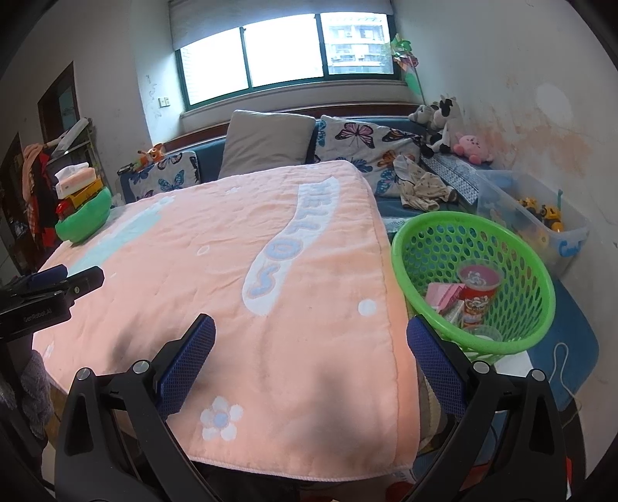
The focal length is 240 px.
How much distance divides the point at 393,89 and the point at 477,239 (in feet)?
6.218

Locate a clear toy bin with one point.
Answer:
(541, 220)

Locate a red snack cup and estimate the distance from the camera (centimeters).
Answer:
[479, 285], 31.0 centimeters

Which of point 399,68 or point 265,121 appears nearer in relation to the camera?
point 265,121

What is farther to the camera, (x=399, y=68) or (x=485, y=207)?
(x=399, y=68)

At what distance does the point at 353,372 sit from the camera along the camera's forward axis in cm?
18.7

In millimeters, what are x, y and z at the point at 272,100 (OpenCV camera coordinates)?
(-319, -1241, 1707)

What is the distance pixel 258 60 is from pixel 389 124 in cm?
140.1

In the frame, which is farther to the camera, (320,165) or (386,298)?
(320,165)

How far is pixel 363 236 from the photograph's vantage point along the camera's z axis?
348mm

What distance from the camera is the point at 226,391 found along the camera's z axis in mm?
182

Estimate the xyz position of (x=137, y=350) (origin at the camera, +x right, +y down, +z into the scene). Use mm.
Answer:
(-214, 125, 216)

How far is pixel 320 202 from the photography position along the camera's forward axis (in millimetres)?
467

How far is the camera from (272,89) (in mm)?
1663

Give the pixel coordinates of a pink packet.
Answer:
(444, 293)

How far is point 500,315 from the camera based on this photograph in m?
0.322

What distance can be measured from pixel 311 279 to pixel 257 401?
0.159 metres

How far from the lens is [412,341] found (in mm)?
102

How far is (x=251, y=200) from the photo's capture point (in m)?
0.512

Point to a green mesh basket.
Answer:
(455, 232)

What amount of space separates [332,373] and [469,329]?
0.989ft
